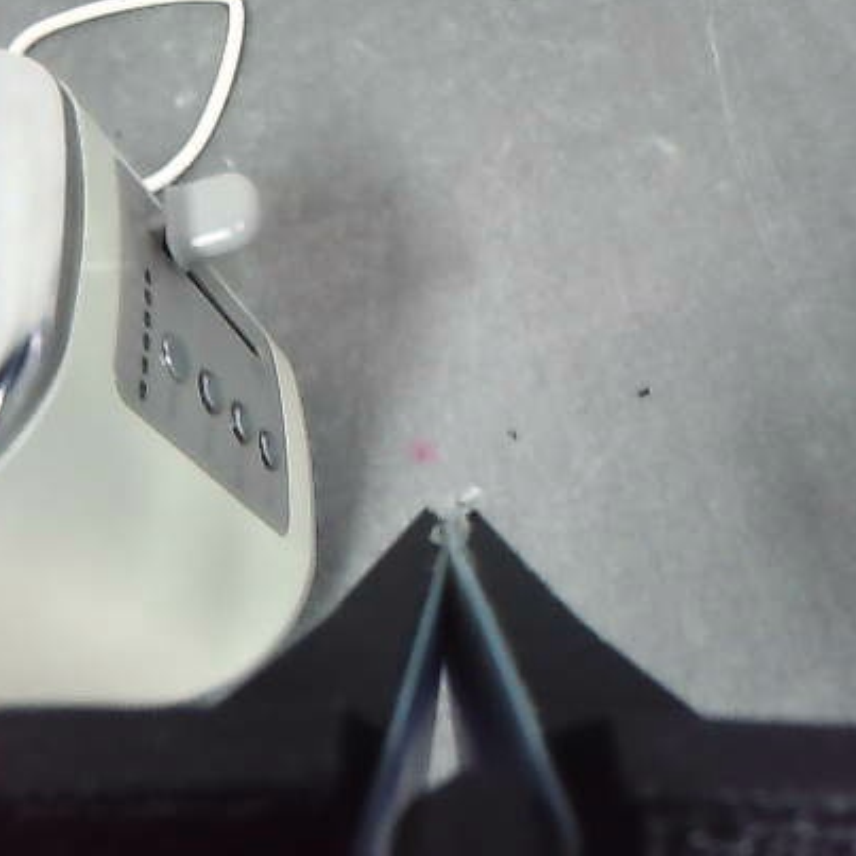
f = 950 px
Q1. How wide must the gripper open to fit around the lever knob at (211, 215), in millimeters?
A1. 28 millimeters

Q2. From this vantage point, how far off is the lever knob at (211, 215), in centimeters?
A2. 28 centimeters

